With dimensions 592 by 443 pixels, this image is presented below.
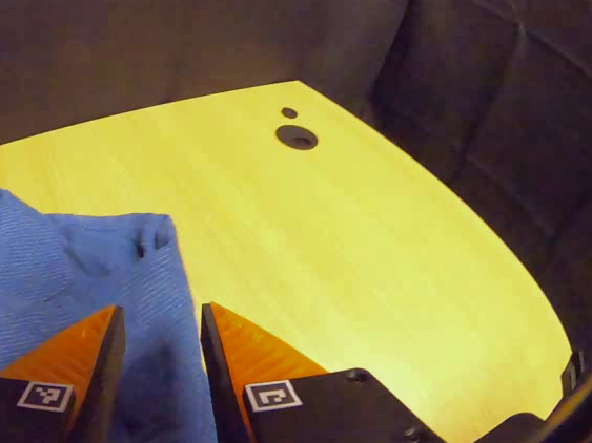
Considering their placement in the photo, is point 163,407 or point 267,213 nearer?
point 163,407

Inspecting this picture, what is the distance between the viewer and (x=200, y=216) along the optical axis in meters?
0.276

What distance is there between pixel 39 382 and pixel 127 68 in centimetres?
36.2

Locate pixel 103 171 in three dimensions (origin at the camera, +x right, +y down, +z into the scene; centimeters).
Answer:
(-18.5, -5.5, 28.5)

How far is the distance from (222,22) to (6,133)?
0.965ft

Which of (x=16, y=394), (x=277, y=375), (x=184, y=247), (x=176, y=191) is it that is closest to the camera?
(x=16, y=394)

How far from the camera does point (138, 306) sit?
7.28 inches

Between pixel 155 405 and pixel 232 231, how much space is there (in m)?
0.166

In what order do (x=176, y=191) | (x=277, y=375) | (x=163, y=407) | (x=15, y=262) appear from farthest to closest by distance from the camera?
(x=176, y=191) > (x=15, y=262) > (x=163, y=407) > (x=277, y=375)

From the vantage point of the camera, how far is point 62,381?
0.227 feet

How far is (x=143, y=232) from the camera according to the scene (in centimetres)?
23.2

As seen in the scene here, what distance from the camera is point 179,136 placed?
33.7 cm

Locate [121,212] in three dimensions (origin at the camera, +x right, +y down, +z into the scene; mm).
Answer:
(-148, -8, 259)

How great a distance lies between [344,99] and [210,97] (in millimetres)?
291

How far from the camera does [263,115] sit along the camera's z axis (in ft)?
1.326

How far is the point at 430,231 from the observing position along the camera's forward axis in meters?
0.350

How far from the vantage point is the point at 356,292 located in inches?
10.69

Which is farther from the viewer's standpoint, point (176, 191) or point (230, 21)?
point (230, 21)

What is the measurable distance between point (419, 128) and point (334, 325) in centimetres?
55.7

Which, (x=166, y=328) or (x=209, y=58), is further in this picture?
(x=209, y=58)

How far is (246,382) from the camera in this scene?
0.296ft

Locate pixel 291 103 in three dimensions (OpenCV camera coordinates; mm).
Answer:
(3, -182, 445)

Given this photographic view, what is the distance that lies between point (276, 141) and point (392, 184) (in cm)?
14.9
